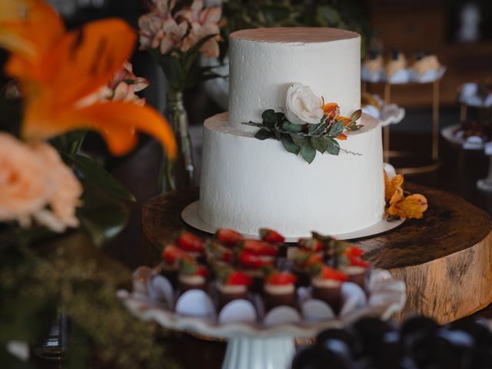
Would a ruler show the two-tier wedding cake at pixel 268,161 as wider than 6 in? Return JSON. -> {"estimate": true}
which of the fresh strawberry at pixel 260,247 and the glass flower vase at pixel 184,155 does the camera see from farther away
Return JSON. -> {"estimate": "glass flower vase"}
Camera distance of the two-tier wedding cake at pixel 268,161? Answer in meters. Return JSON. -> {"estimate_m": 1.562}
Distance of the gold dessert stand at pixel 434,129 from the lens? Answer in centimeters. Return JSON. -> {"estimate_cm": 235.6}
